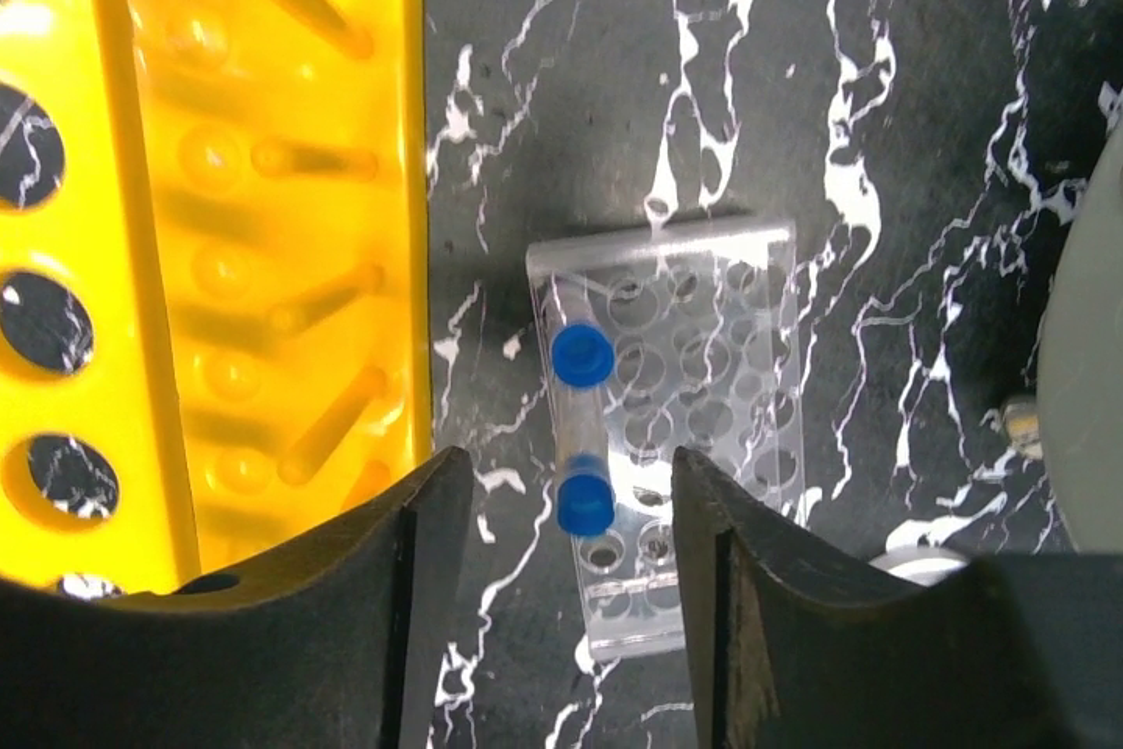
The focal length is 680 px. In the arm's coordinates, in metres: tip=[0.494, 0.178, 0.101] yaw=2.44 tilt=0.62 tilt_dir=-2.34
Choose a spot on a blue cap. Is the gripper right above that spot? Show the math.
Blue cap: at (580, 347)
Going straight down, the gripper lands at: (564, 372)
Gap right in the image ≈ 0.004 m
Gap up in the image ≈ 0.027 m
Image right, in the arm's axes = (cos(yaw), sin(yaw)) = (cos(2.44), sin(2.44)) = (-0.764, 0.645)
Image up, in the arm's axes = (-sin(yaw), cos(yaw)) = (-0.645, -0.764)
Move = gap right × image right + gap up × image up = 0.004 × (-0.764, 0.645) + 0.027 × (-0.645, -0.764) = (-0.020, -0.018) m
Goal = tip + move = (0.494, 0.178) + (-0.020, -0.018) = (0.474, 0.160) m
Length of the move = √((-0.020)² + (-0.018)²) = 0.027 m
Lined up (within 0.02 m)? 0.027 ≥ 0.02, so no
